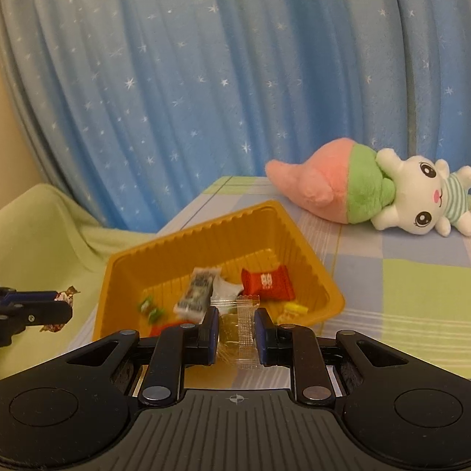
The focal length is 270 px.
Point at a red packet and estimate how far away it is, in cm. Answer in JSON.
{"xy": [270, 285], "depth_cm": 32.8}
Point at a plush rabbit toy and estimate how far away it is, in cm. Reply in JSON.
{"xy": [347, 183], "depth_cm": 35.9}
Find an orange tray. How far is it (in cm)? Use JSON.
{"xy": [260, 237], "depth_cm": 40.6}
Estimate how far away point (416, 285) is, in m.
0.30
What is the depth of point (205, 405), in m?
0.05
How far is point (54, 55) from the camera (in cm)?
65.3
